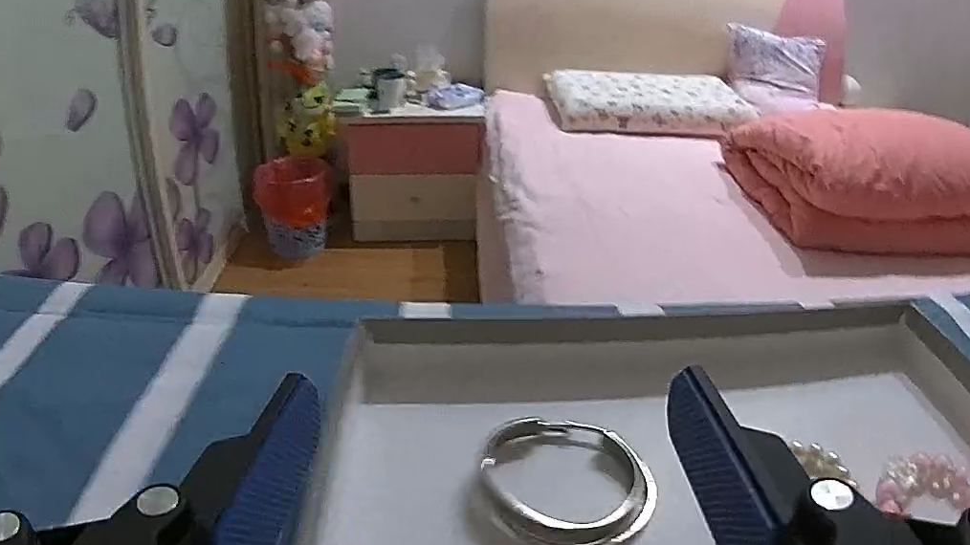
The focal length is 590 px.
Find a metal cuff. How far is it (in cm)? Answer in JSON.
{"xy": [546, 531], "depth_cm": 20.3}
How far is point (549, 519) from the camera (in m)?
0.206
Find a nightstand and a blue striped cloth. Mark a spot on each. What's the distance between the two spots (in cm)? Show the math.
Nightstand: pixel (413, 160), depth ≈ 192.8 cm
Blue striped cloth: pixel (36, 397), depth ≈ 24.5 cm
Gap across the image ≈ 31.3 cm
Depth gap = 192.8 - 24.5 = 168.3 cm
Straight-line distance = √(gap across the image² + depth gap²) = √(31.3² + 168.3²) = 171.2 cm
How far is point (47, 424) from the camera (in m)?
0.229
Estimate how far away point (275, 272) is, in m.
1.835
